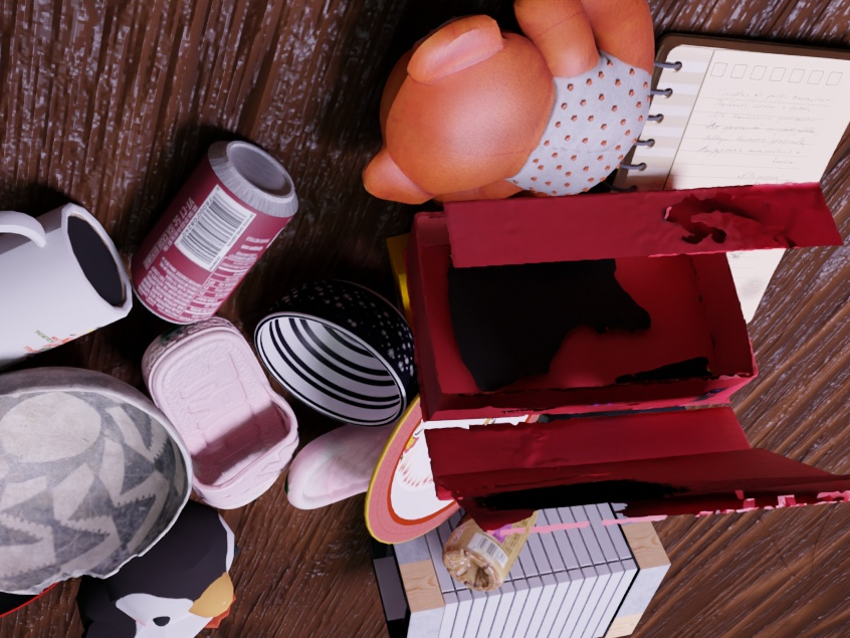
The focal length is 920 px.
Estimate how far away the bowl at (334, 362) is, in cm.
66.6
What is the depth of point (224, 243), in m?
0.545
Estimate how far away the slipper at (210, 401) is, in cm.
69.9
